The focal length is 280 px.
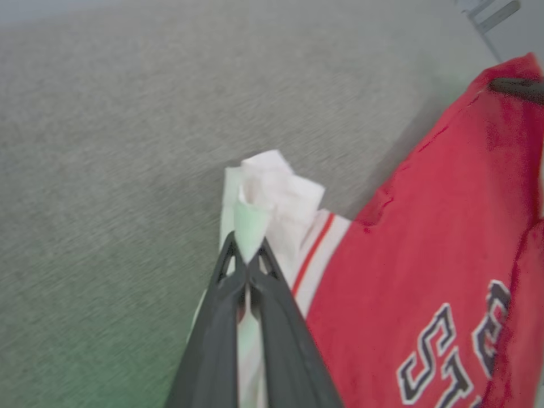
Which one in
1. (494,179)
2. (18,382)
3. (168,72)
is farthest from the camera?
(494,179)

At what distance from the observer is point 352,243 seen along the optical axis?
188 mm

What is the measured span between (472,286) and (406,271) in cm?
7.4

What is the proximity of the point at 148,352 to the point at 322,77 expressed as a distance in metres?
0.230

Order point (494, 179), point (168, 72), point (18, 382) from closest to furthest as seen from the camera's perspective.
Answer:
point (18, 382) → point (168, 72) → point (494, 179)

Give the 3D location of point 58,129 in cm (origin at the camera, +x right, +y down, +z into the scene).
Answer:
(-11.4, -4.0, 13.8)

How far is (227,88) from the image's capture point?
0.190m

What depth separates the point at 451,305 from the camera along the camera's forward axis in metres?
0.220

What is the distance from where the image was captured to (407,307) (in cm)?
19.8

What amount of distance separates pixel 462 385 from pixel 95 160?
0.283 m

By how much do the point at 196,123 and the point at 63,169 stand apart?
0.080 m

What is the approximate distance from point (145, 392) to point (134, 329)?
29 mm

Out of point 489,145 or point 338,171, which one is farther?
point 489,145

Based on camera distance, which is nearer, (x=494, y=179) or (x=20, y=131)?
(x=20, y=131)

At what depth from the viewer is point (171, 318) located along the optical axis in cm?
14.2

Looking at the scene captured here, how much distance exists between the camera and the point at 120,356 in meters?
0.128

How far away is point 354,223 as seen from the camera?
194mm

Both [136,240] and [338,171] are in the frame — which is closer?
[136,240]

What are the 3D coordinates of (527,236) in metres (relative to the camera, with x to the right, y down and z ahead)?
(0.253, 0.032, 0.291)

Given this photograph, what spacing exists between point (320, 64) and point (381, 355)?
0.718 ft

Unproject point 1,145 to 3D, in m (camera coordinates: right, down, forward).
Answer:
(-0.135, -0.029, 0.124)

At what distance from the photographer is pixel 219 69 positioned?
0.624 feet

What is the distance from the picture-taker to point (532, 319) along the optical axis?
262mm
